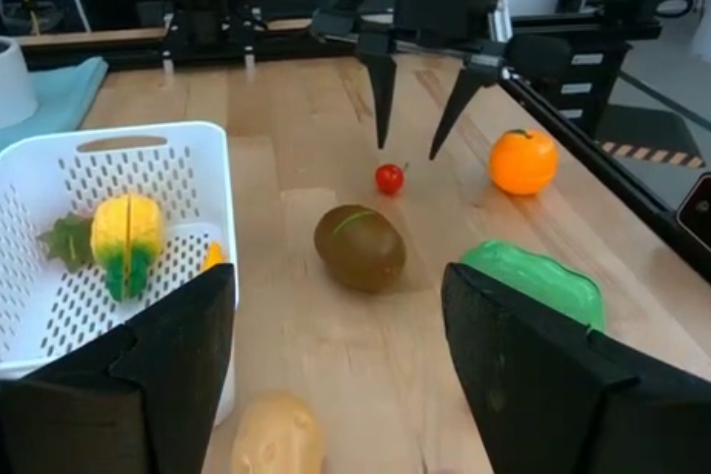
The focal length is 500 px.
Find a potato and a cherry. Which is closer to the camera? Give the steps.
Potato: at (280, 443), depth ≈ 21.7 cm
Cherry: at (390, 174), depth ≈ 41.2 cm
Compare the depths: 21.7 < 41.2
Closer to the camera: potato
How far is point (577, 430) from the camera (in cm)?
6.1
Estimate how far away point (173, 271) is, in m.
0.344
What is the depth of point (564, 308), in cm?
29.8
